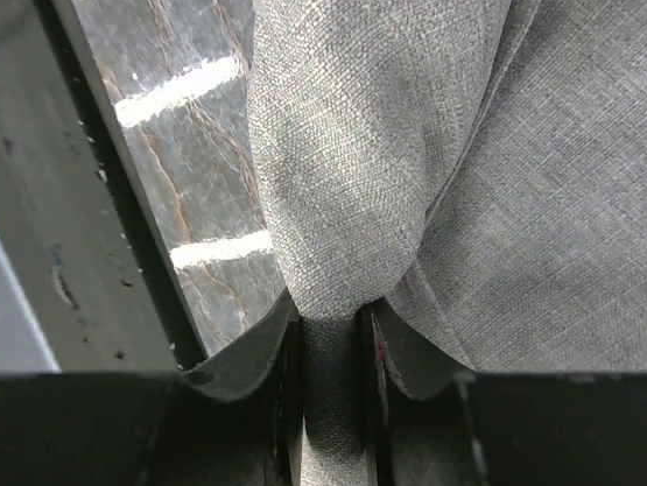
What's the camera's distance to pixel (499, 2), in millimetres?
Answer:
97 mm.
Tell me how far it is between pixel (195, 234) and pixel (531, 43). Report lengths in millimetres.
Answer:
145 mm.
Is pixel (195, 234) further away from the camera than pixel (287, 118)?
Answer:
Yes.
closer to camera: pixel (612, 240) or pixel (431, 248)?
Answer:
Pixel (612, 240).
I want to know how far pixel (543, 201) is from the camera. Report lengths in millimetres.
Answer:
122 mm.
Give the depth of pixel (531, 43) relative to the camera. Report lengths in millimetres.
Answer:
110 mm.
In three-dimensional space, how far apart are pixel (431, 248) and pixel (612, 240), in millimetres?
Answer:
50 mm.
